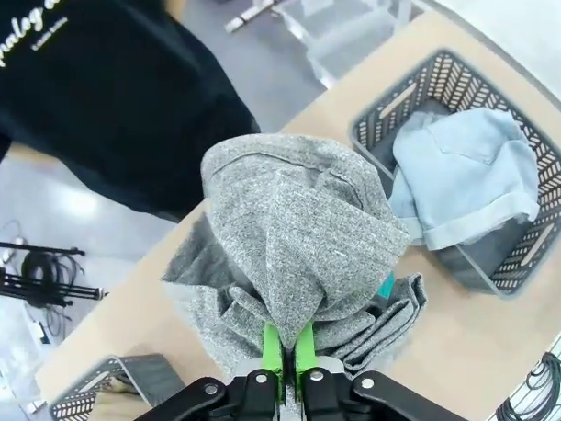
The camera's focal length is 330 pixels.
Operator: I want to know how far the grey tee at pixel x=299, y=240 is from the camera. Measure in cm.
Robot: 12 cm
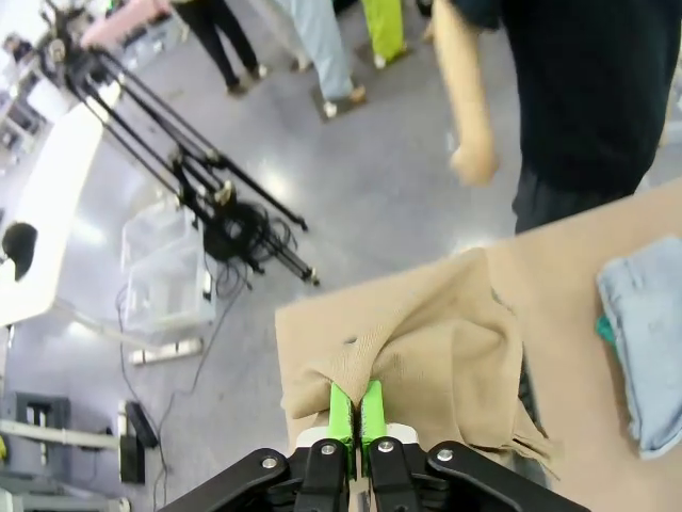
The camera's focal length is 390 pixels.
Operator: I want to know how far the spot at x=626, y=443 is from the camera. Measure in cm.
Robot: 40 cm
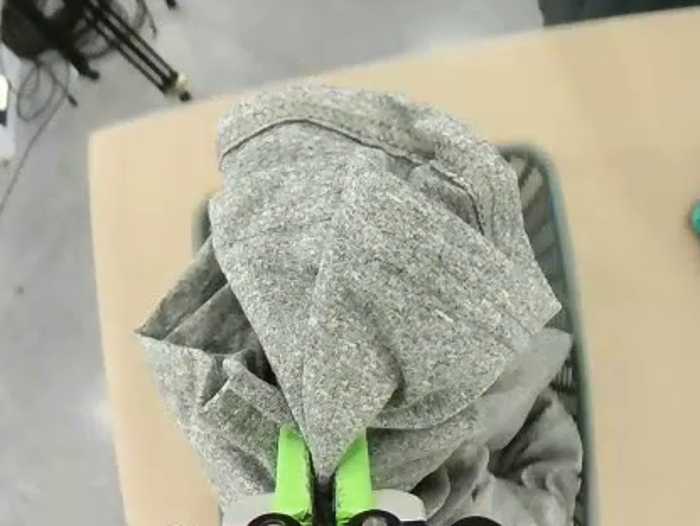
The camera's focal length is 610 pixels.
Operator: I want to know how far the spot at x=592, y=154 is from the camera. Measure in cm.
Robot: 47 cm
